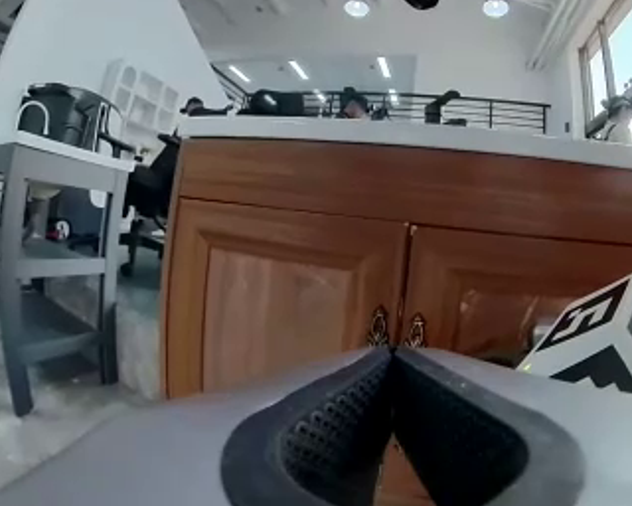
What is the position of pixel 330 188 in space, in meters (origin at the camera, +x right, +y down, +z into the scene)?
(0.017, -0.078, 0.357)

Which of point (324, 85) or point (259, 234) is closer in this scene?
point (259, 234)

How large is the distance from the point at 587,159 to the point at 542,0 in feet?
30.205

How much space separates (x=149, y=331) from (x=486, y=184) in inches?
54.99

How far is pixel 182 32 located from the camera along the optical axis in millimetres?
4715

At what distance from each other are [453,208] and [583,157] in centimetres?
17.0

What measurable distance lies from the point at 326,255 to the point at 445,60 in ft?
31.648

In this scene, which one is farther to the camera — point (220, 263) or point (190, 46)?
point (190, 46)

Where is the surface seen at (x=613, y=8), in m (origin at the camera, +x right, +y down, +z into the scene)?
(6.237, -5.255, 2.922)

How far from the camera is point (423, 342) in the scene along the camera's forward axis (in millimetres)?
326

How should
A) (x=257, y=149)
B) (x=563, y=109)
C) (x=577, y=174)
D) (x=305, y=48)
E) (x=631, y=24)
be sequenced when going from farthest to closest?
(x=305, y=48), (x=563, y=109), (x=631, y=24), (x=257, y=149), (x=577, y=174)

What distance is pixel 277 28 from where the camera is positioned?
8650mm

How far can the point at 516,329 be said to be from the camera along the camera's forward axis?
0.282m

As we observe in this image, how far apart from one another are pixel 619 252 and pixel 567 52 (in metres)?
9.253

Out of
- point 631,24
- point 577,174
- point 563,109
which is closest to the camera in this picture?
point 577,174

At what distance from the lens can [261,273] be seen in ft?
1.335

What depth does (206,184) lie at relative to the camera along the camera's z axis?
434 millimetres

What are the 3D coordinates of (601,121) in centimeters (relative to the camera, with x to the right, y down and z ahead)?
(648.0, -288.5, 432.1)

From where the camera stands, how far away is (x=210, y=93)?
5842 mm

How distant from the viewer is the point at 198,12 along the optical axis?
8753 millimetres

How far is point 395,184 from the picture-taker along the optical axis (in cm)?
32.4

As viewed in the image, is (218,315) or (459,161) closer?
(459,161)

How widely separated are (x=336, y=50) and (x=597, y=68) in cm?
769.8
